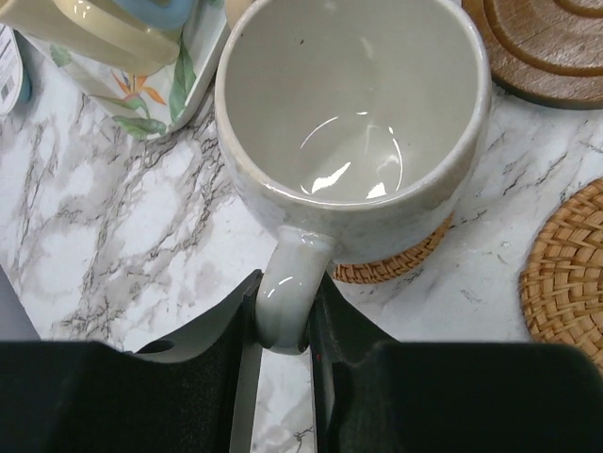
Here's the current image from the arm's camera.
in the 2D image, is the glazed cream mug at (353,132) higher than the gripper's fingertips yes
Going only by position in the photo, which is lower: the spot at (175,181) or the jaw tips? the jaw tips
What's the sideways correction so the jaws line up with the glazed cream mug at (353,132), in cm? right: 3.0cm
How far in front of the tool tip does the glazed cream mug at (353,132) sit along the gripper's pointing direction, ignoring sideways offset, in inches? 2.4in
